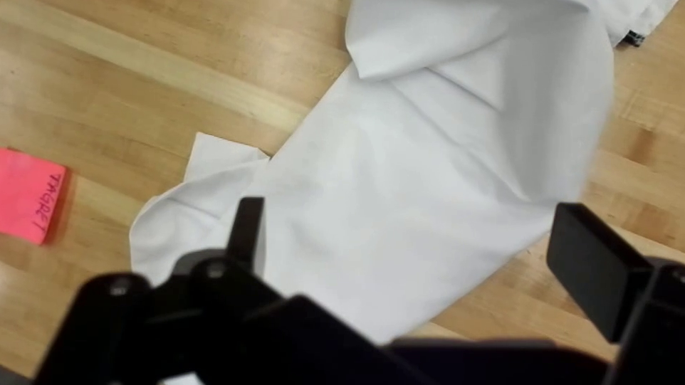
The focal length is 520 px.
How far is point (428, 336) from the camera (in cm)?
44.5
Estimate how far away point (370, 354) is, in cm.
8.3
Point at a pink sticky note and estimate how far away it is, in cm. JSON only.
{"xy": [25, 178], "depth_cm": 47.5}
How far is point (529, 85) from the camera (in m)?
0.383
